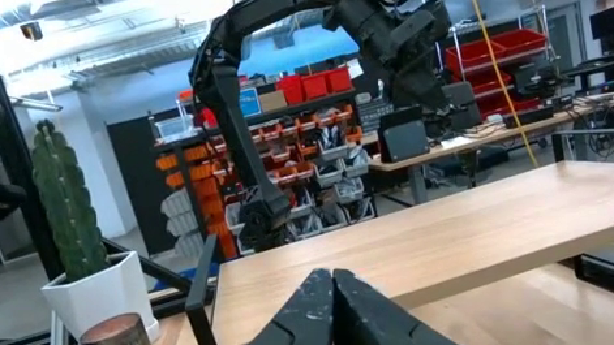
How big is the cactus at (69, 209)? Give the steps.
Real size ≈ 23.3 cm
Edge pixels: (40, 122), (90, 273)
Size in pixels = √((90 − 40)² + (273 − 122)²) = 159 px
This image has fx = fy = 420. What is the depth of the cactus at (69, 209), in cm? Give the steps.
Depth = focal length × real size ÷ size in pixels = 420 × 23.3 ÷ 159 = 61.5 cm
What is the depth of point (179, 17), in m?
4.482
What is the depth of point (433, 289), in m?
0.266
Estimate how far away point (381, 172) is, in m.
2.412
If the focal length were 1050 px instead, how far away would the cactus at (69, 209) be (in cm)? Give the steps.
Depth = focal length × real size ÷ size in pixels = 1050 × 23.3 ÷ 159 = 153.9 cm
